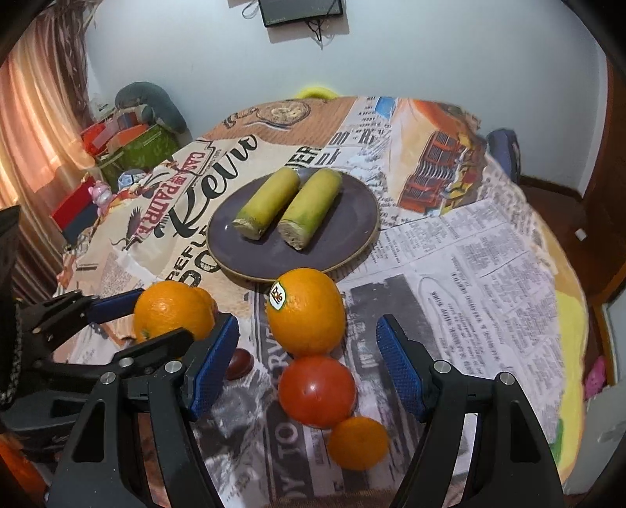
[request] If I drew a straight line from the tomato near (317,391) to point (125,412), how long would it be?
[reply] 10.2 centimeters
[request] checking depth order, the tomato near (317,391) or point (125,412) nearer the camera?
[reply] point (125,412)
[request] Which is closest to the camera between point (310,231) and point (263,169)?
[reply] point (310,231)
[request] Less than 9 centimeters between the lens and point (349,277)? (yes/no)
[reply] no
